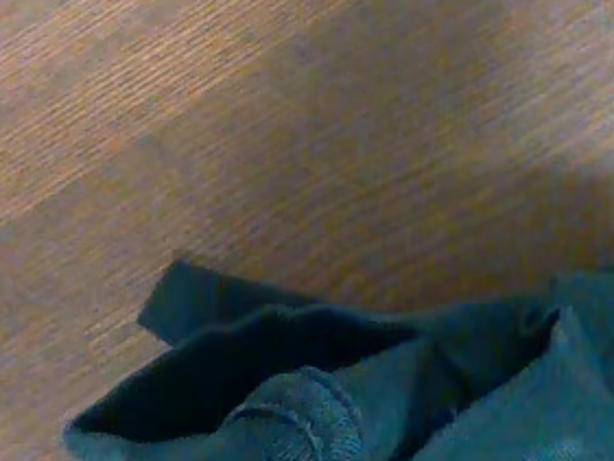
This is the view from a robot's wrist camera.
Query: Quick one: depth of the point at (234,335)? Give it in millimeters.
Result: 260 millimeters
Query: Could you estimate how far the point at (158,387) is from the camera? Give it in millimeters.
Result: 253 millimeters
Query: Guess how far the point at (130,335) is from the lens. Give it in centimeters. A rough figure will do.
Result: 27 centimeters
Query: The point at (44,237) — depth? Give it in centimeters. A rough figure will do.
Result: 28 centimeters
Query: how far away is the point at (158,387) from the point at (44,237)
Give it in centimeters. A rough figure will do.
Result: 8 centimeters
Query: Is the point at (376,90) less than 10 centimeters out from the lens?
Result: nope
